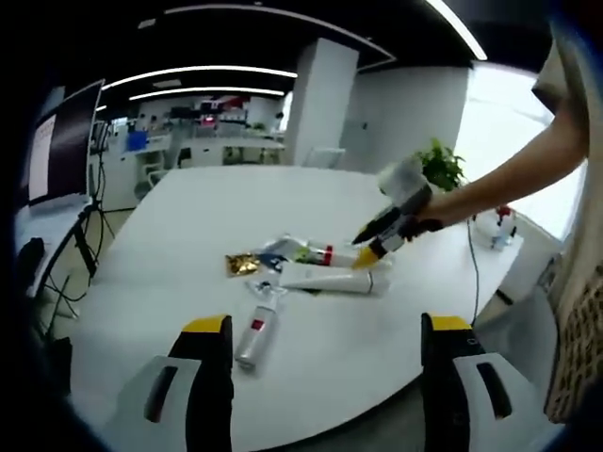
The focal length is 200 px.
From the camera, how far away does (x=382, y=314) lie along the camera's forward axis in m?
0.30

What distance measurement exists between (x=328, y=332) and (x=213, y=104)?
17.283ft

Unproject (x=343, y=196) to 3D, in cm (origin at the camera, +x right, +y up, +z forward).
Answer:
(9.3, 14.9, 82.4)

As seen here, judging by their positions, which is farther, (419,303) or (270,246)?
(270,246)

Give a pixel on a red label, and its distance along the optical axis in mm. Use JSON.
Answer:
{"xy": [257, 324], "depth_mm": 216}

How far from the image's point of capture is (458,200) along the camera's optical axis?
9.84 inches

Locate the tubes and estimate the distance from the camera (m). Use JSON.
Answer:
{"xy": [334, 279], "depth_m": 0.329}

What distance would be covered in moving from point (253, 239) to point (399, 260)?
13.67 inches

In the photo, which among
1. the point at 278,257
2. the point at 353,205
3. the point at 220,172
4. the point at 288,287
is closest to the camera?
the point at 288,287

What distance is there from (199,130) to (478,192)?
181.36 inches

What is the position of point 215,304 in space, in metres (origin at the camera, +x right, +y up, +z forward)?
(-0.159, -0.109, 0.255)

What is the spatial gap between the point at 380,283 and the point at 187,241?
40.5 cm

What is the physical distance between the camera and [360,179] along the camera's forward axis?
4.046 feet

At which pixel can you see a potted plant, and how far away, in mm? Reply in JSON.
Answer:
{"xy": [441, 165], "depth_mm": 898}

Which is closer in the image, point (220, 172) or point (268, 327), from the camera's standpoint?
point (268, 327)

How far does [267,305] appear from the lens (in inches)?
11.00

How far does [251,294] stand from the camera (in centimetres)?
29.2

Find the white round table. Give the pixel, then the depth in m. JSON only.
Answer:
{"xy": [179, 207], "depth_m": 0.491}

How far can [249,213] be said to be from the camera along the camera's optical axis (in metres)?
0.54

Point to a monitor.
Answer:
[57, 141]

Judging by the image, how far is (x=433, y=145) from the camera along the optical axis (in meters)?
0.94

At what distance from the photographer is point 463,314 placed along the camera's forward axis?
310mm
